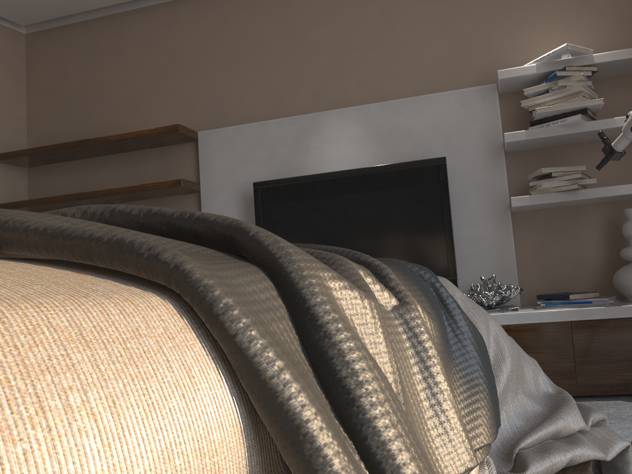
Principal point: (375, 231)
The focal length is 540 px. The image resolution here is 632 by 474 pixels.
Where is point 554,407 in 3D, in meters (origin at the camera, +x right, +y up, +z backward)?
(0.31, -0.30, -0.93)

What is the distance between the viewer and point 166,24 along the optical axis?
3517mm

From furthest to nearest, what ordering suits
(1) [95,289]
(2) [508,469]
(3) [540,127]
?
(3) [540,127] → (2) [508,469] → (1) [95,289]

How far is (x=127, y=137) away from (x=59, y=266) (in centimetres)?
316

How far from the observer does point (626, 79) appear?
2815 mm

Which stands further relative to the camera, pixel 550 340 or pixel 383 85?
pixel 383 85

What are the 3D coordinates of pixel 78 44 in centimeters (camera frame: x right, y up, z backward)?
(-202, 127, -368)

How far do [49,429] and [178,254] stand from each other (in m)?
0.16

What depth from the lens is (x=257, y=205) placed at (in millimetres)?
3060

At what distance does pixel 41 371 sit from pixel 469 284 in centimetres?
272

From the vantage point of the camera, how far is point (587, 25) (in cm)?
288

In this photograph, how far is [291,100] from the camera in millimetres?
3264

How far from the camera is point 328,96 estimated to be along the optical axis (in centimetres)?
321

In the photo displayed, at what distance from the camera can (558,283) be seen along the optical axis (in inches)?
111

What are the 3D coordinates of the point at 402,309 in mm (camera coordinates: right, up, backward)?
(28, -84, -586)

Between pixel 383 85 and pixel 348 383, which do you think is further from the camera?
pixel 383 85

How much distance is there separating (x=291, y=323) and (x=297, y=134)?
9.41 ft

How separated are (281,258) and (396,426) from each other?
0.16m

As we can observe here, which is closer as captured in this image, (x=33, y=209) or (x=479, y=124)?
(x=479, y=124)

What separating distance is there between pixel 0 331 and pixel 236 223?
23 cm

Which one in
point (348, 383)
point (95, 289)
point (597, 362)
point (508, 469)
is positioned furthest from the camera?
point (597, 362)

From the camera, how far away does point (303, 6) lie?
10.8 feet

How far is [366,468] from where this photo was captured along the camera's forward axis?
366 millimetres
